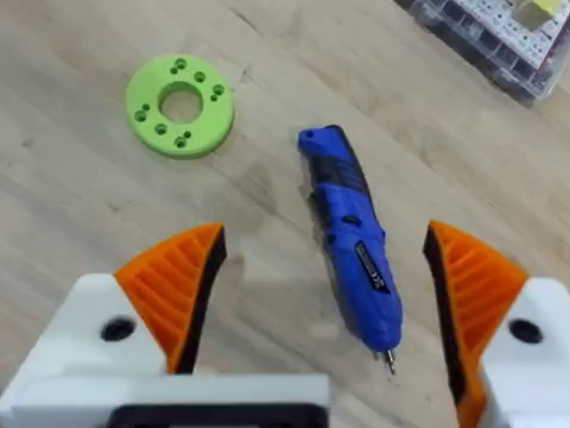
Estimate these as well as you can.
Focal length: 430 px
Give the pixel coordinates of the disc. Format: JSON
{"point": [179, 106]}

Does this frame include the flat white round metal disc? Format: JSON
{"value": false}

From the camera, how far is the screwdriver at (349,243) in cm? Format: JSON
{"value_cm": 35.5}

